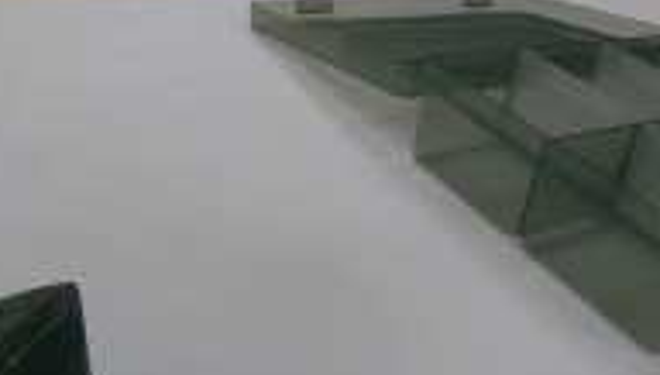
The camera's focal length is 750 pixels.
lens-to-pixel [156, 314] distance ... 20.1 centimetres
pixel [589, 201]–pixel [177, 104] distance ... 16.7 centimetres
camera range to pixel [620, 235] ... 21.7 centimetres
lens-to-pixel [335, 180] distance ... 27.4 centimetres
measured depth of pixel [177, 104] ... 30.8 centimetres
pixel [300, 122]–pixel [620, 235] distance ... 14.1 centimetres
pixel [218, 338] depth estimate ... 19.6 centimetres
